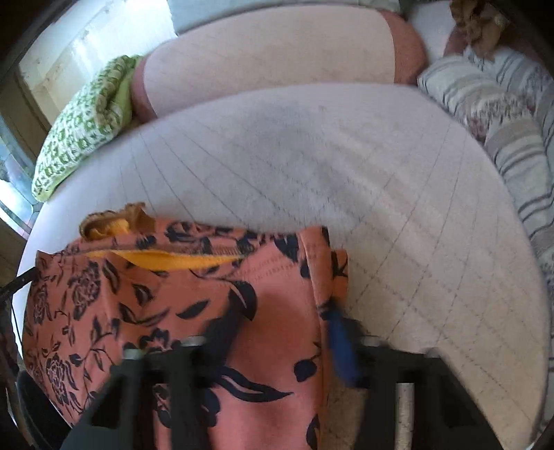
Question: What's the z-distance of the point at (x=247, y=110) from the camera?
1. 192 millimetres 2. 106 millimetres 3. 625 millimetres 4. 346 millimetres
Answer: 4

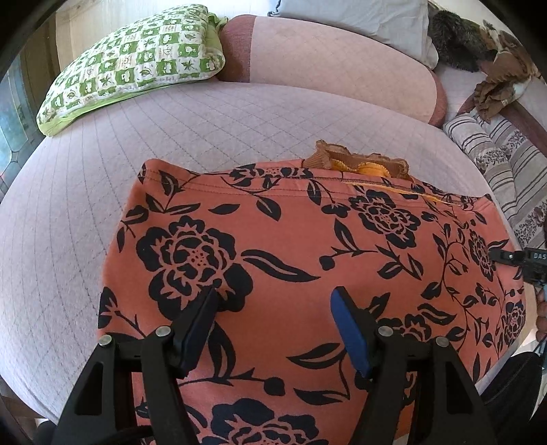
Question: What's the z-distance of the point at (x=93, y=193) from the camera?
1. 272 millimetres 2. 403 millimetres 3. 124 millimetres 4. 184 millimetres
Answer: 4

